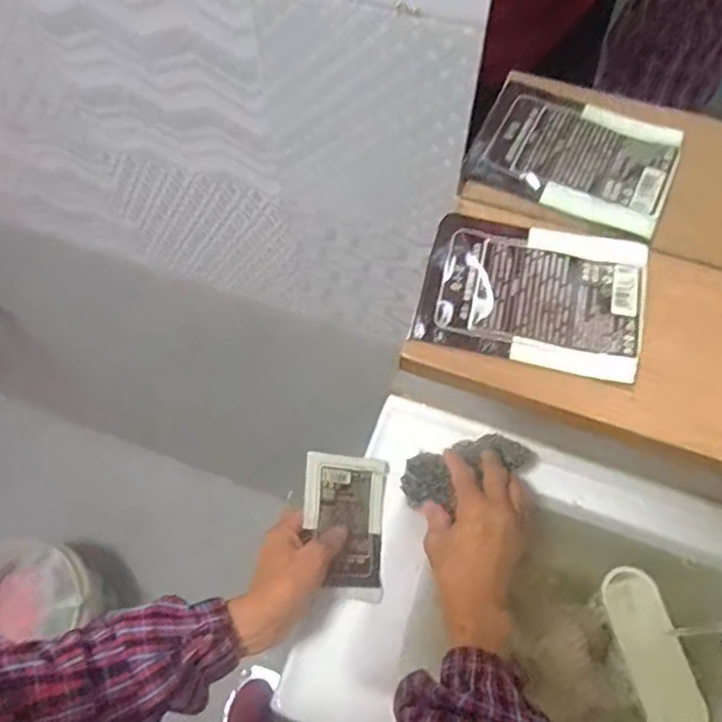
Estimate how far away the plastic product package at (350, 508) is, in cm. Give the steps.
Edges: (348, 456), (341, 597)
Real size ≈ 13.1 cm
Size in pixels = √((348 - 341)² + (597 - 456)²) = 141 px
Focal length ≈ 610 px
Depth = focal length · real size / size in pixels = 610 · 13.1 / 141 = 56.7 cm
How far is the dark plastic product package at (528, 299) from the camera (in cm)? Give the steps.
Edges: (426, 273), (643, 315)
Real size ≈ 11.1 cm
Size in pixels = √((643 - 426)² + (315 - 273)²) = 221 px
Depth = focal length · real size / size in pixels = 610 · 11.1 / 221 = 30.6 cm
